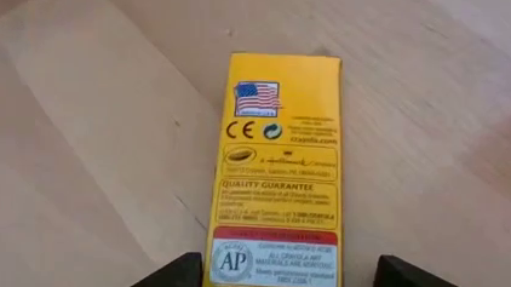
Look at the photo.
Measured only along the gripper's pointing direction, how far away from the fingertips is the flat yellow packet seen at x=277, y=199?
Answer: 1.1 centimetres.
